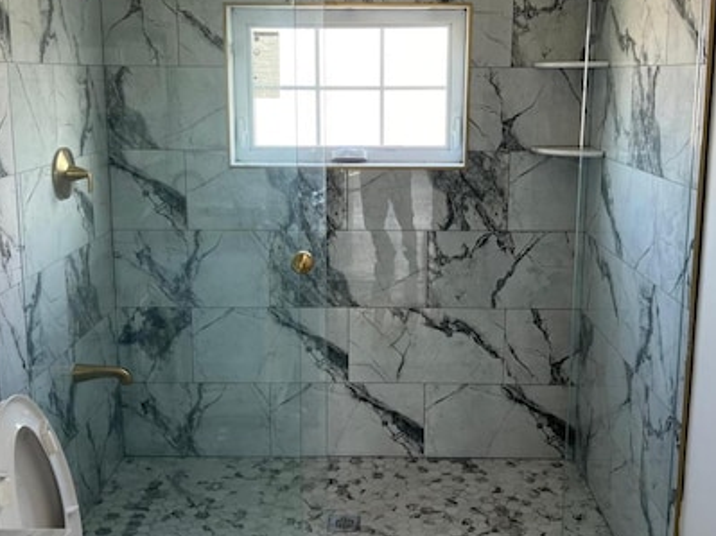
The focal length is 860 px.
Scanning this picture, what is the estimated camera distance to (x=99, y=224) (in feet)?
9.82

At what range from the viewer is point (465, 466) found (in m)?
3.58

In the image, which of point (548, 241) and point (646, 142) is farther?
point (548, 241)

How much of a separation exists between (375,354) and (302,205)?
0.91 metres

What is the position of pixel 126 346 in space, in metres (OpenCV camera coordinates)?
(-0.83, 0.28, 3.10)

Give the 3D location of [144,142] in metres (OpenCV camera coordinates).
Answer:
(-0.73, -0.43, 2.95)

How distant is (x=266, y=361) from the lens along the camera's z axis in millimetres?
3034

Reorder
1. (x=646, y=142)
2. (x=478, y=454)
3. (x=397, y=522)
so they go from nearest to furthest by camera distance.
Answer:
(x=646, y=142) < (x=397, y=522) < (x=478, y=454)

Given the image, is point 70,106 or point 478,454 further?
point 478,454

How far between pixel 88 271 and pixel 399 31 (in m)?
1.51

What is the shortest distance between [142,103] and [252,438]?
1.23m

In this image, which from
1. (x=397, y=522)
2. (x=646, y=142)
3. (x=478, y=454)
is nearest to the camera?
(x=646, y=142)

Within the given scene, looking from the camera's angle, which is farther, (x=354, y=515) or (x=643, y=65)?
(x=354, y=515)

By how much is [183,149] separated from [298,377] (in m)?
0.90

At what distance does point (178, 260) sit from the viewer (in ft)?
10.0

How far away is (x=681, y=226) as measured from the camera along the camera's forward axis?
2337mm

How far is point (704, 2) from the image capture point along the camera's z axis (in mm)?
2160

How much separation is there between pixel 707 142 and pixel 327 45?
1702 mm

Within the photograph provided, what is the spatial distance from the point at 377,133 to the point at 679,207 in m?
1.45

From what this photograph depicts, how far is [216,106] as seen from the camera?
2.88 metres

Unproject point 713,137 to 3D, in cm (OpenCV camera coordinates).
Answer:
(90, -33, 216)

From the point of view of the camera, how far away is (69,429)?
115 inches

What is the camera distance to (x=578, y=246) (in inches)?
114
